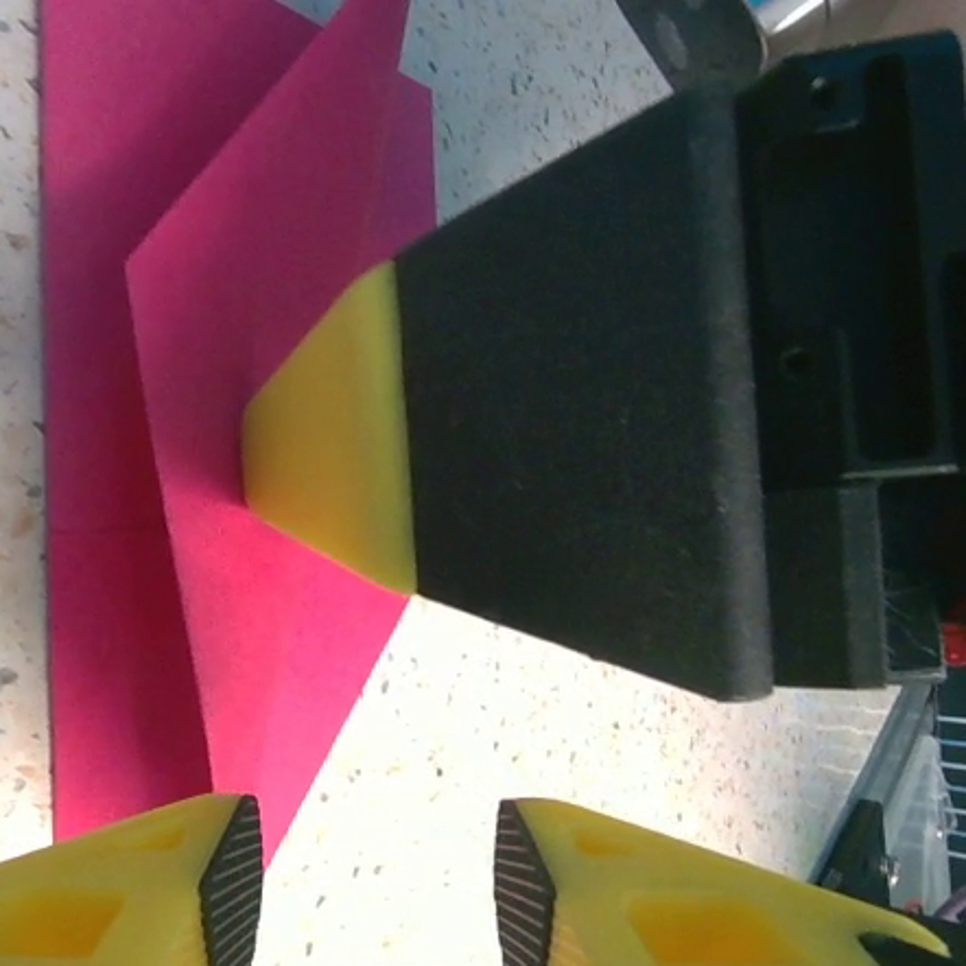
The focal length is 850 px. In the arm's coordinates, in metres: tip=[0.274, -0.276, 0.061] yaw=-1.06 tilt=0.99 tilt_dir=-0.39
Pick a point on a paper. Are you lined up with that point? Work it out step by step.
Paper: pixel (208, 665)
Going straight down, the gripper lands at: (119, 768)
Gap right in the picture ≈ 0.015 m
Gap up in the picture ≈ 0.015 m
Picture right, in the arm's axes = (cos(yaw), sin(yaw)) = (cos(-1.06), sin(-1.06)) = (0.489, -0.872)
Picture up, in the arm's axes = (-sin(yaw), cos(yaw)) = (0.872, 0.489)
Move = gap right * picture right + gap up * picture up = 0.015 * (0.489, -0.872) + 0.015 * (0.872, 0.489) = (0.020, -0.006) m
Goal = tip + move = (0.274, -0.276) + (0.020, -0.006) = (0.294, -0.282) m
Length of the move = sqrt(0.020^2 + (-0.006)^2) = 0.021 m
Lined up (within 0.02 m)? 0.021 >= 0.02, so no
